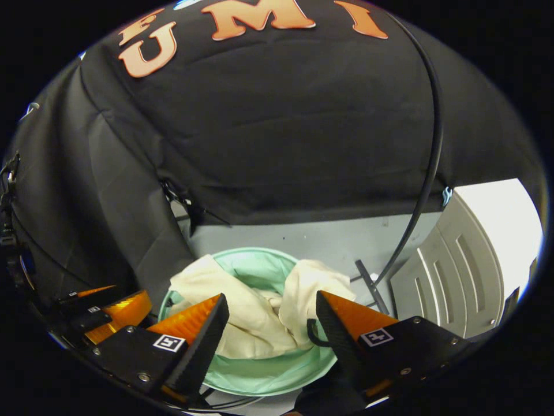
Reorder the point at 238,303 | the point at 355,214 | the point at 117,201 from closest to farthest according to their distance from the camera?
the point at 238,303 → the point at 117,201 → the point at 355,214

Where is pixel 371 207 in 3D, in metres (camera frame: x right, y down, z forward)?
(0.611, -0.010, 1.075)

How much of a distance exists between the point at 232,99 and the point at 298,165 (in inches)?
18.02

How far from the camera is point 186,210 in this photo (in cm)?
110.6

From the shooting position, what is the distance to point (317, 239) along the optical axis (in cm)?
108.6

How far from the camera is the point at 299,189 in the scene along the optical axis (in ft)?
3.22

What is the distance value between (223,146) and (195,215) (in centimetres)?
60.7

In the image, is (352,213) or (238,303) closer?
(238,303)

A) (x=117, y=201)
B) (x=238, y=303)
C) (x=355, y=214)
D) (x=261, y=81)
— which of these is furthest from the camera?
(x=355, y=214)

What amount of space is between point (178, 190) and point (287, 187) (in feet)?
2.10

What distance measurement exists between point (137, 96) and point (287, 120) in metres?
0.73

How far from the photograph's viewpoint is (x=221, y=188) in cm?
97.7

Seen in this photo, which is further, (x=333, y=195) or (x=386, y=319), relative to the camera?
(x=333, y=195)

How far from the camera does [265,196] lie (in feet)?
3.38

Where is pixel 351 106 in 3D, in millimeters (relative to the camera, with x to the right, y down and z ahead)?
(309, -468, 596)

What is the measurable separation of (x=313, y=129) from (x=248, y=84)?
0.34m

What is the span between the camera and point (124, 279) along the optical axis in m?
0.59

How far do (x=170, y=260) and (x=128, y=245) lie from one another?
0.28 m

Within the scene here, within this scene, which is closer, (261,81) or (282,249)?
(261,81)

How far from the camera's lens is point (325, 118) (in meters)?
0.66

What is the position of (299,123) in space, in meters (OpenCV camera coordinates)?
(0.095, -0.393, 0.680)

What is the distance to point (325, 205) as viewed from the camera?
3.565 feet

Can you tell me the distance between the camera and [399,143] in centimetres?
70.4
